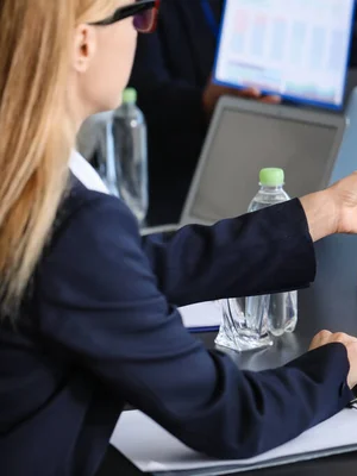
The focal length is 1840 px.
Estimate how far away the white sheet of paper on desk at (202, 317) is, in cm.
250.0
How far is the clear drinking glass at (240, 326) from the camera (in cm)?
239.0
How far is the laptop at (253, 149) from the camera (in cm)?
325.1
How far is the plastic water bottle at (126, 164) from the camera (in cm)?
376.5
